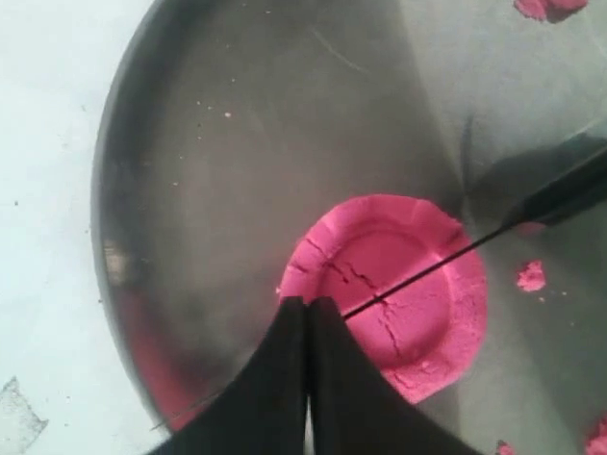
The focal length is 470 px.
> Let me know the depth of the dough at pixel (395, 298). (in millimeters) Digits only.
163
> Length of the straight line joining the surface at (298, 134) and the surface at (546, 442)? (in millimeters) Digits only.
133
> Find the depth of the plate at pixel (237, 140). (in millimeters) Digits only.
176
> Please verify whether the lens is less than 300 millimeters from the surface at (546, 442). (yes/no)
yes
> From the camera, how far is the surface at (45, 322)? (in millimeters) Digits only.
168
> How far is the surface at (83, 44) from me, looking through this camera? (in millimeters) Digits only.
183
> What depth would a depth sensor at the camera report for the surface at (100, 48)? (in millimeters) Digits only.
183
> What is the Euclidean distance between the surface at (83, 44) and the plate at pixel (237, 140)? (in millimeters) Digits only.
72
